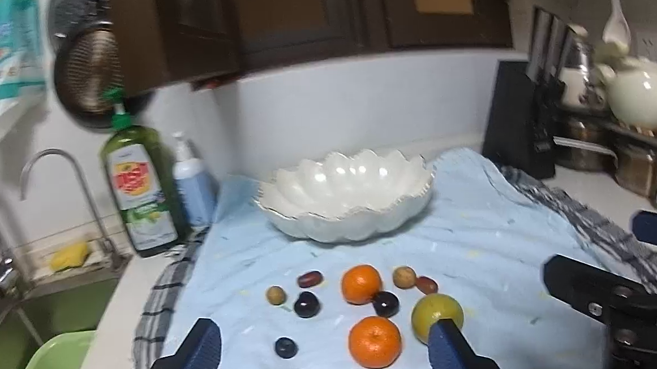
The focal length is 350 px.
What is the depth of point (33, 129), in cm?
50.4
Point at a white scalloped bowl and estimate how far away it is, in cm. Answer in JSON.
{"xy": [339, 198], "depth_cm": 62.2}
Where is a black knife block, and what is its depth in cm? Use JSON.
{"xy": [521, 117], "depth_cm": 54.0}
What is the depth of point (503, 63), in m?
0.54
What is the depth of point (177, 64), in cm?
33.2
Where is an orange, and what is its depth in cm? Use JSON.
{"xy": [373, 341], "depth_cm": 28.0}
